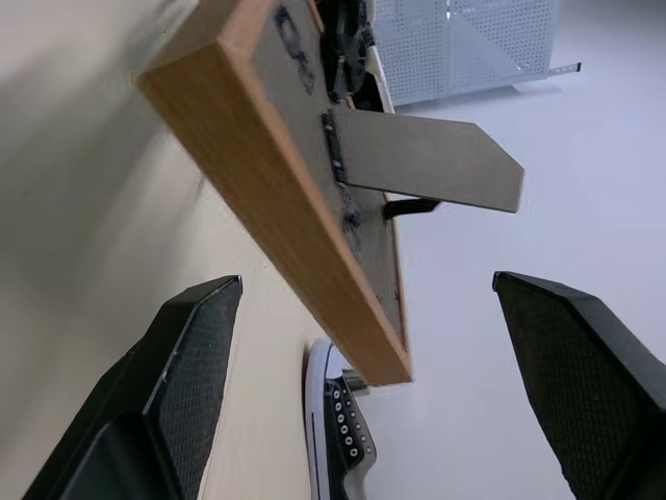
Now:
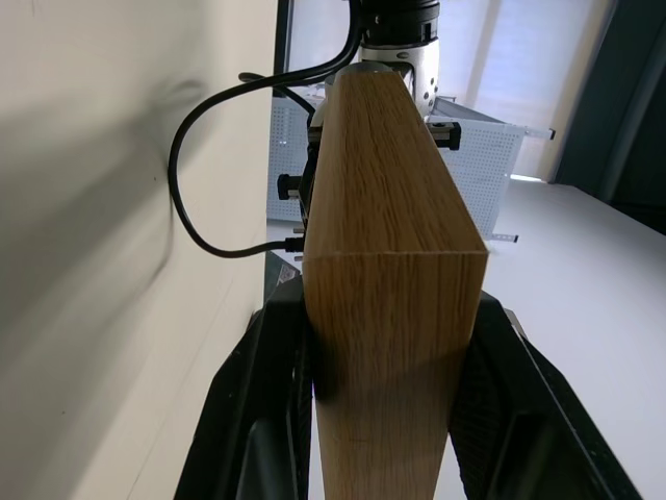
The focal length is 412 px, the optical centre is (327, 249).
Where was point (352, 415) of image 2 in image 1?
moved
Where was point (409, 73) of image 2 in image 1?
out of view
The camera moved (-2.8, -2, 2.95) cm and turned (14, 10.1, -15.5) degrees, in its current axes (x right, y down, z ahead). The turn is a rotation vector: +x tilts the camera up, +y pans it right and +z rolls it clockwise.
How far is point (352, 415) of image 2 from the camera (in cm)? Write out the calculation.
In image 1: it moved, so can't triangulate
Depth ≈ 7.9 cm
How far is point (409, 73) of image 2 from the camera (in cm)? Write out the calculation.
In image 1: out of view, so can't triangulate
Depth ≈ 27.9 cm
